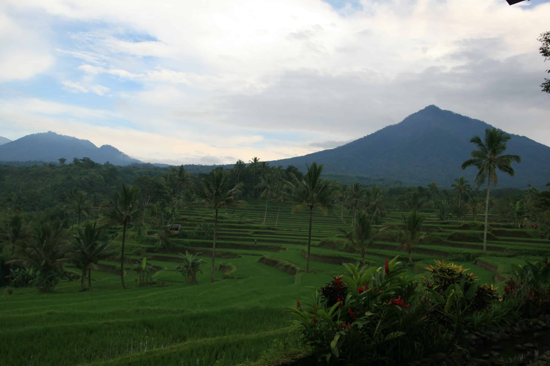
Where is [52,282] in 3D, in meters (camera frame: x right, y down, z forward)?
(-16.52, 7.39, 23.78)

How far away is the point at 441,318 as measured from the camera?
595 cm

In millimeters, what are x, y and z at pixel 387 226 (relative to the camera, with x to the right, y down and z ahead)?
(10029, 3899, 28531)

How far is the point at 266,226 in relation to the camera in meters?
50.0

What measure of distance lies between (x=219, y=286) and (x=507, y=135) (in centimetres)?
2489

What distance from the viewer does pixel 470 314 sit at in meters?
6.28

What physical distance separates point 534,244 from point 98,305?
33.6 metres

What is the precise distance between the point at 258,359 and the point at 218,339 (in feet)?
6.13

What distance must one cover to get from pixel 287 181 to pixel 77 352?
1789cm

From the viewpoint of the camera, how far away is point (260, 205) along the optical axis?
70.6 m

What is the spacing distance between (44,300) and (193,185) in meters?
50.5

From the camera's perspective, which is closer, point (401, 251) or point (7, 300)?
point (7, 300)

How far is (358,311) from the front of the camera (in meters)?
4.74

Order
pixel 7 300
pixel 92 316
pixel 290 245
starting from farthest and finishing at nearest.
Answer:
1. pixel 290 245
2. pixel 7 300
3. pixel 92 316

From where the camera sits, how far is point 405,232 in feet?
82.7

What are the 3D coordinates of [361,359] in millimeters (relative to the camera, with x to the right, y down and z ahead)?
(1184, 2431, 4391)

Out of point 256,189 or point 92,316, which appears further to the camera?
point 256,189

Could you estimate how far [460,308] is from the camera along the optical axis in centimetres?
597

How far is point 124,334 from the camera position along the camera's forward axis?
8.31 m

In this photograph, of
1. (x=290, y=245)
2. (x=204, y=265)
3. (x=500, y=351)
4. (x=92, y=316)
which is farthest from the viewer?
(x=290, y=245)

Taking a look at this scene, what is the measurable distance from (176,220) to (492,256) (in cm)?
3868

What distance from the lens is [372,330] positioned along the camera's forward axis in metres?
4.63

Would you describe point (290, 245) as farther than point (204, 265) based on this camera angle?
Yes
